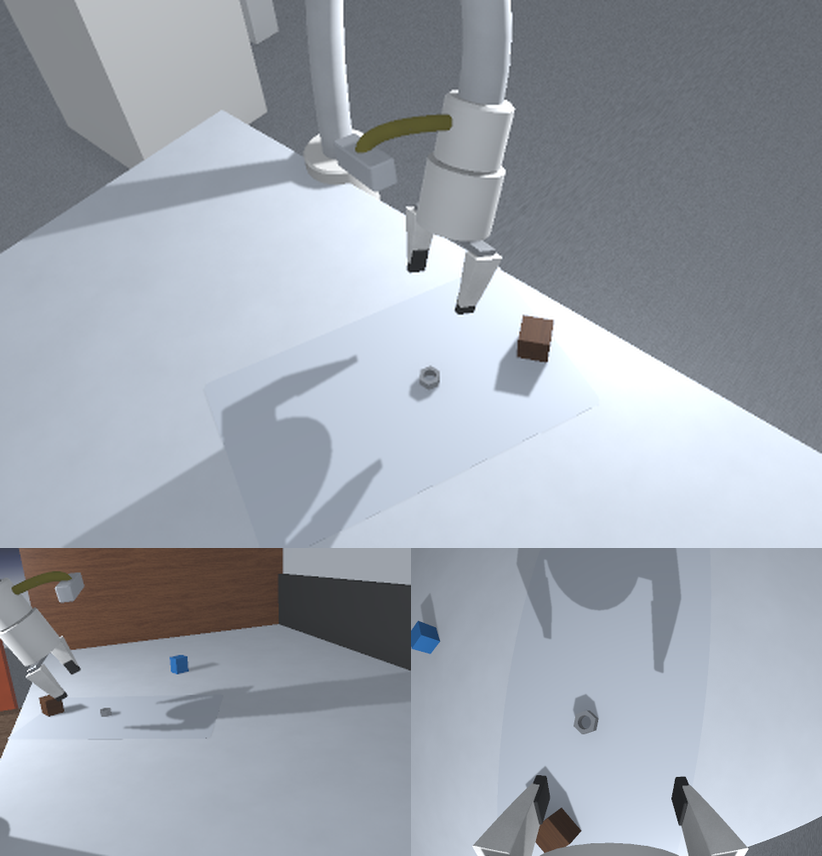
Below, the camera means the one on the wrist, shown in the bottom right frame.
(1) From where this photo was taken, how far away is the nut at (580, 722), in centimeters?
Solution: 22.5 centimeters
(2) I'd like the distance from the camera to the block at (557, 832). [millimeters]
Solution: 194 millimeters
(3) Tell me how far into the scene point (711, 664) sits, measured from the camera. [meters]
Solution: 0.208 meters
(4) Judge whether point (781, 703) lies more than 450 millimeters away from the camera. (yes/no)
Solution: No
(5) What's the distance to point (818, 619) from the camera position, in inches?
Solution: 7.3 inches
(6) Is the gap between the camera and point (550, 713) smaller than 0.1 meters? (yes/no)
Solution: No
